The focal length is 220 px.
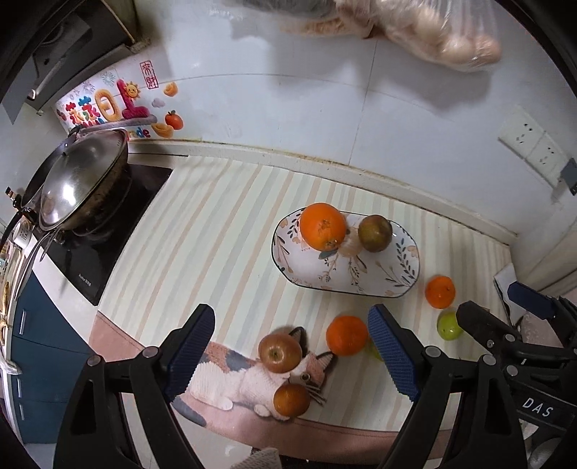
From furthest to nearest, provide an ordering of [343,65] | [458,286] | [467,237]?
1. [467,237]
2. [458,286]
3. [343,65]

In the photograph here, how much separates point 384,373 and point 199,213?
47.1 centimetres

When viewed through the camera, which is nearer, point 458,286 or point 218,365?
point 218,365

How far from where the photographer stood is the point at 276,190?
1.527ft

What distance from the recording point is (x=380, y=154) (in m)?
0.39

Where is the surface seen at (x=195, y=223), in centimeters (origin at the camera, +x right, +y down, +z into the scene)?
(-19.5, -4.4, 42.8)

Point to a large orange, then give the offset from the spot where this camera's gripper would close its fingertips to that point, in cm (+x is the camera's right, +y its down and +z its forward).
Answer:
(323, 232), offset (5.1, -5.4, 20.6)

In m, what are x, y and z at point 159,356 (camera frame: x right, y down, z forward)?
(-0.050, 0.043, 0.067)

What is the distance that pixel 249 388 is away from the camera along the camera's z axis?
29.2cm

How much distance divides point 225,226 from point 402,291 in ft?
1.16

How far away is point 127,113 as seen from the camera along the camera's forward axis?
425 millimetres

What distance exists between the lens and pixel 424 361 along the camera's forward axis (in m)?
0.06

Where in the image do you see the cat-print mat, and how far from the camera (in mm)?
(231, 382), 295 mm

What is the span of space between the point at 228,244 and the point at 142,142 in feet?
1.55

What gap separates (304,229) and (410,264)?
0.690 ft

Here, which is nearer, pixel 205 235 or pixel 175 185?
pixel 205 235

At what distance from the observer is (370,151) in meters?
0.39

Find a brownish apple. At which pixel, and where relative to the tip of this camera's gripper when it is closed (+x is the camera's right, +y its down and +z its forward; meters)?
[375,233], offset (0.142, -0.054, 0.219)

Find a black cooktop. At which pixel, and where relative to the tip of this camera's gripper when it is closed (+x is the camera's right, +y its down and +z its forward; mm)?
(108, 249), offset (-430, -23, 265)

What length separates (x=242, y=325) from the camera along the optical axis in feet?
1.12

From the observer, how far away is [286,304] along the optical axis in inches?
14.09
